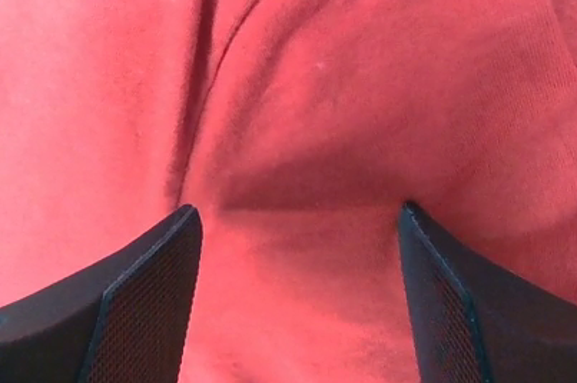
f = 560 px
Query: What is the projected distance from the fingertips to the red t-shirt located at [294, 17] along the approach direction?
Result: Roughly 0.027m.
